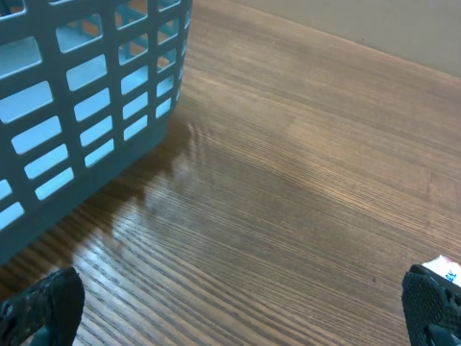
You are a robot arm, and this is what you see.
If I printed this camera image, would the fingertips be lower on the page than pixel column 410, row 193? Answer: yes
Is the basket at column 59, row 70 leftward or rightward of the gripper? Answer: left
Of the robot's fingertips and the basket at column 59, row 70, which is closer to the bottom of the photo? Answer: the robot's fingertips
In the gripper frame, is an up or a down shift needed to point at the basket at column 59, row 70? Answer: up
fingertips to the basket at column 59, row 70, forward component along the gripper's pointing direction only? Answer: ~0.088 m
